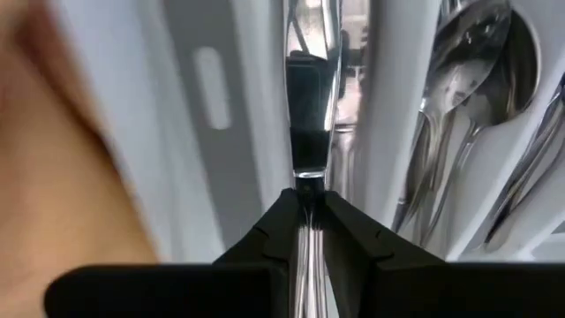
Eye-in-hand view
Estimate, in the real 3D scene, the distance from the point at (x=442, y=217) to the point at (x=523, y=132).
a) 69 mm b) 49 mm
a
From the camera's viewpoint, is the point at (x=442, y=217) closer in than the point at (x=523, y=132)?
a) No b) Yes
a
which is nearer, the point at (x=302, y=177) or the point at (x=194, y=171)
a) the point at (x=194, y=171) b) the point at (x=302, y=177)
b
depth of the point at (x=477, y=77)
a) 131 mm b) 237 mm c) 783 mm d) 431 mm
a
